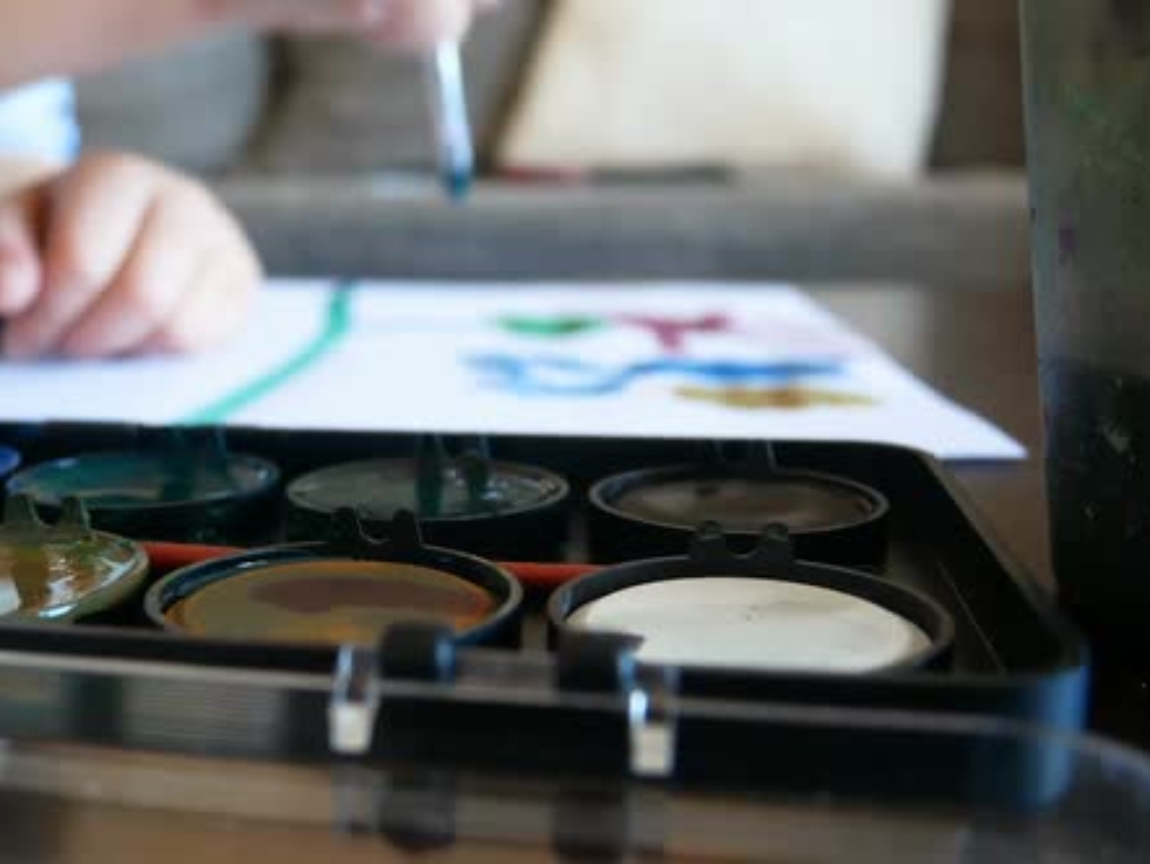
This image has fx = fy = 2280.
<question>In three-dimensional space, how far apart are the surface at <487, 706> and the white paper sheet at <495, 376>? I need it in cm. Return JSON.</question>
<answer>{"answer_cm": 14.0}</answer>
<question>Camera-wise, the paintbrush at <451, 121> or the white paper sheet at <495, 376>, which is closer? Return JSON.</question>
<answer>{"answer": "white paper sheet"}</answer>
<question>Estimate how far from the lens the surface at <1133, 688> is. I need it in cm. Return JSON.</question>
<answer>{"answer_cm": 21.3}</answer>
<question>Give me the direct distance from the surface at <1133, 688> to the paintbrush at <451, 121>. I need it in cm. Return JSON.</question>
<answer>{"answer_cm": 29.2}</answer>
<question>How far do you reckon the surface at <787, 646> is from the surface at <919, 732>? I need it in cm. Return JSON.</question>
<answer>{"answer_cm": 2.5}</answer>
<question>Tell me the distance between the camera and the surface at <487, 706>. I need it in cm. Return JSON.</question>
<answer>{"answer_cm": 19.5}</answer>
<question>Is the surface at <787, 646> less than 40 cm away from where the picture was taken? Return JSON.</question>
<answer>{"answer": true}</answer>
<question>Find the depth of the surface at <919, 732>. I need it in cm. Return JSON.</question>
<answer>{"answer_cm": 19.1}</answer>
